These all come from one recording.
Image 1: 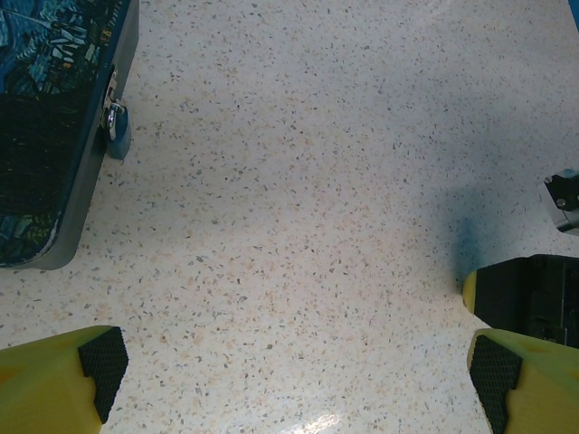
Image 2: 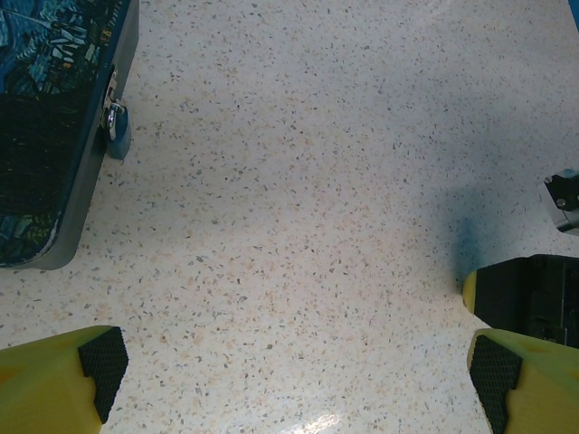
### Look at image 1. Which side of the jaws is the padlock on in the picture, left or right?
left

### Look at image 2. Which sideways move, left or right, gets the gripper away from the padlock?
right

